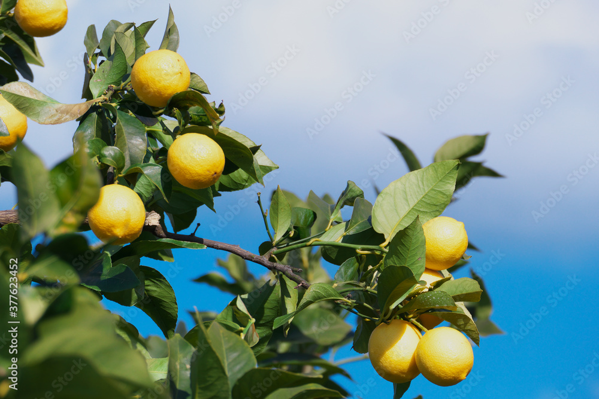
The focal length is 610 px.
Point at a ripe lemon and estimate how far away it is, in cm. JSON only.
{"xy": [395, 350], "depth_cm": 68.0}
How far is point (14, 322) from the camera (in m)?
0.40
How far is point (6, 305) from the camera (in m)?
0.40
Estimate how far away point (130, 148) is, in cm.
74.1
